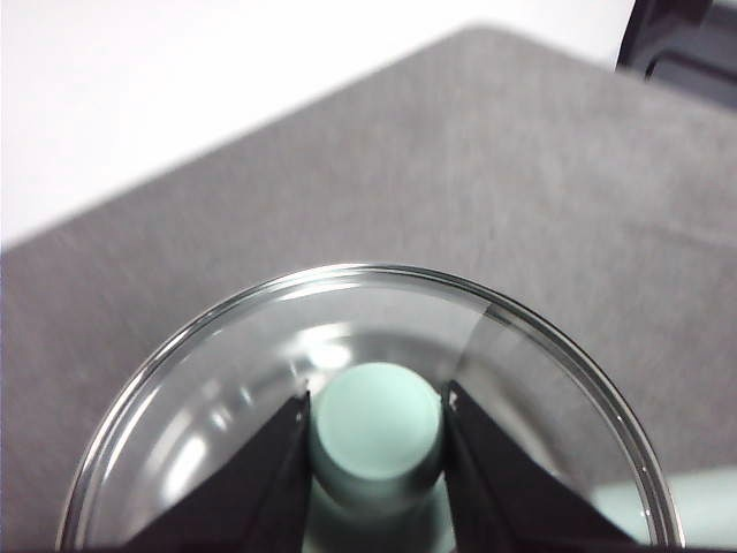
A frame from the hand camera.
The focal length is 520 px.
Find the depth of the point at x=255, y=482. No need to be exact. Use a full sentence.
The point at x=255, y=482 sits 0.08m from the camera.
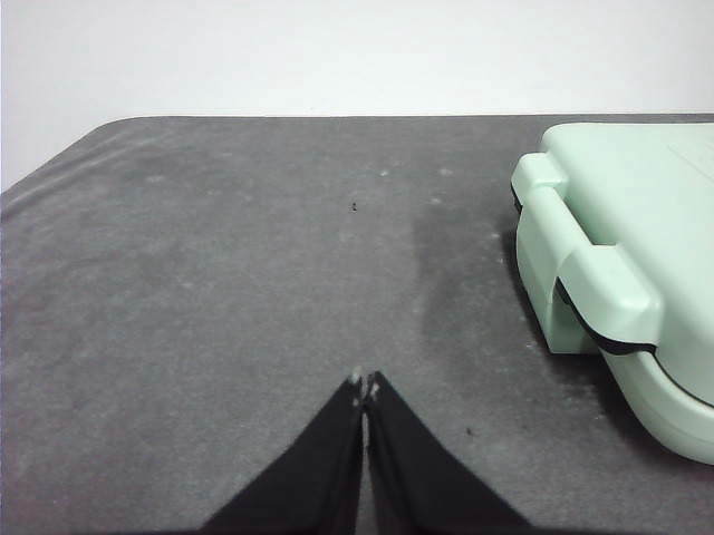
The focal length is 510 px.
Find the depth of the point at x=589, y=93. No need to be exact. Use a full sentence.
The point at x=589, y=93 sits 0.68m from the camera.
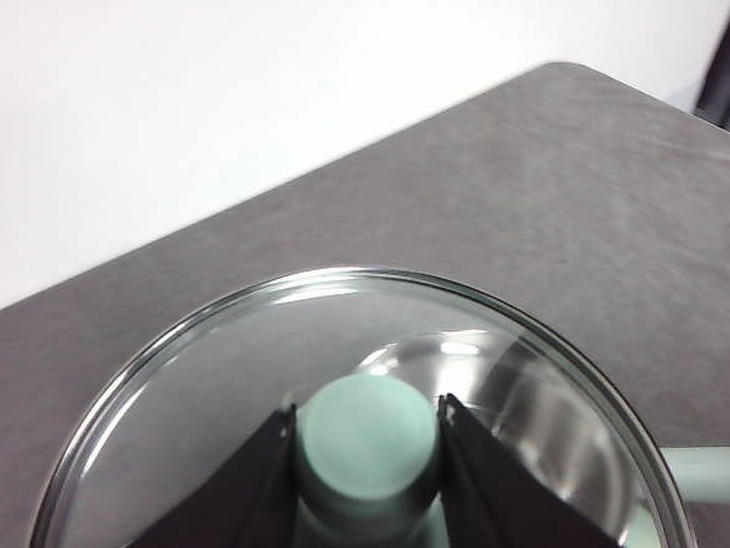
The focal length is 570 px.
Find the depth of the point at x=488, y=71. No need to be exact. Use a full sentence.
The point at x=488, y=71 sits 0.80m from the camera.
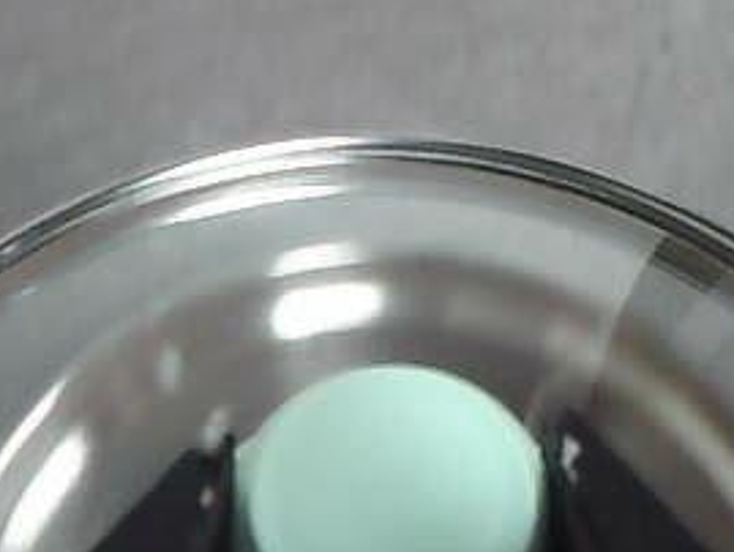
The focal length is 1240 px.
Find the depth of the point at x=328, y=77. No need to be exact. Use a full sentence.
The point at x=328, y=77 sits 0.48m from the camera.
